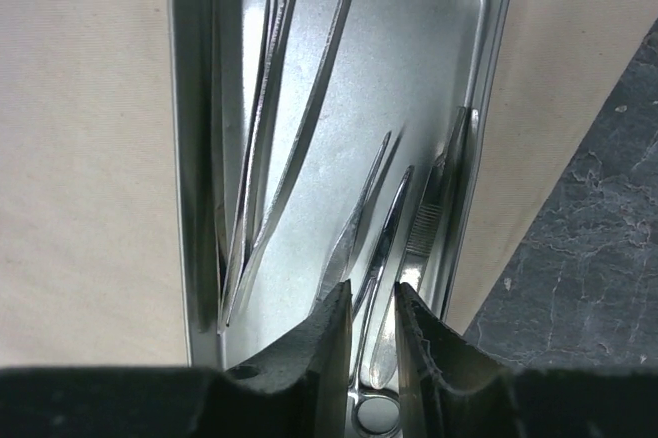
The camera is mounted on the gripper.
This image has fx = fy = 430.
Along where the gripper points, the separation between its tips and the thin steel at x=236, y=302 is 1.0 cm.
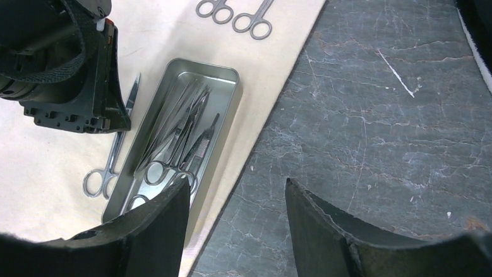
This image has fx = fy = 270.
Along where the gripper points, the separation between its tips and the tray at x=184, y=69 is 20.8 cm.
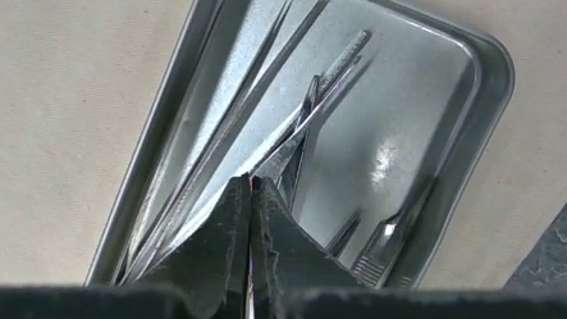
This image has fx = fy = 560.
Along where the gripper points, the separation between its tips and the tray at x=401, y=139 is 2.6 cm.
